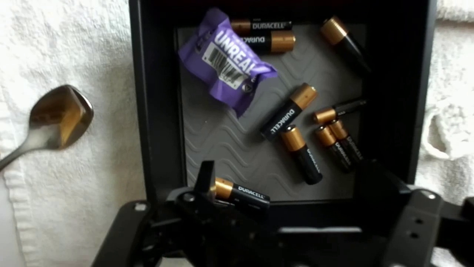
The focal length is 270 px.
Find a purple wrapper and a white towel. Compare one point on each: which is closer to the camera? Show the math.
Purple wrapper: at (217, 58), depth ~ 17.1 cm
White towel: at (66, 45), depth ~ 19.9 cm
Compare the depths: 17.1 < 19.9
Answer: purple wrapper
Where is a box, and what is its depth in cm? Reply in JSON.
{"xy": [395, 24], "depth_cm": 17.2}
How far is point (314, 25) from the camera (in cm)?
19.5
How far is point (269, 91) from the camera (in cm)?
20.4
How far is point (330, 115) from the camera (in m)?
0.200
